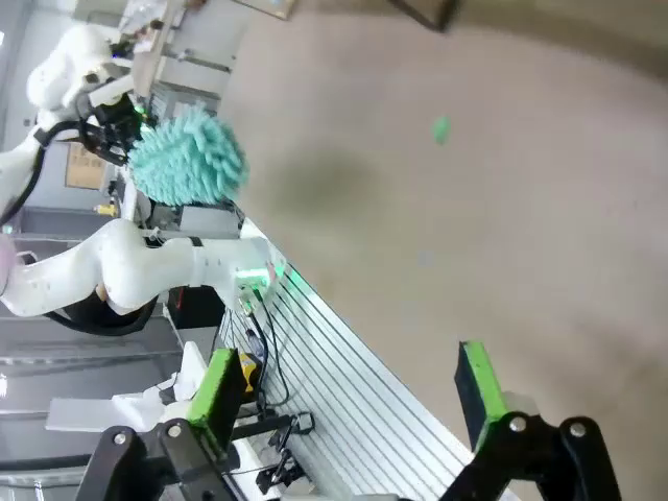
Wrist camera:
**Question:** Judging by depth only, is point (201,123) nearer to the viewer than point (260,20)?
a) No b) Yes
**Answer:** b) Yes

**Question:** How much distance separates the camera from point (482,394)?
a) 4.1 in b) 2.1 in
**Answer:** a) 4.1 in

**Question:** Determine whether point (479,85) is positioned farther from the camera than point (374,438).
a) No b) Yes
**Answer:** a) No

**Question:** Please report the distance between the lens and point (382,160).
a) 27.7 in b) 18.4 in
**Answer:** b) 18.4 in

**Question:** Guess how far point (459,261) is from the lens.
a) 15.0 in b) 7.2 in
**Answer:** a) 15.0 in

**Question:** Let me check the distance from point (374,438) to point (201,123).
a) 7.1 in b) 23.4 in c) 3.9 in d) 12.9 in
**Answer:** b) 23.4 in

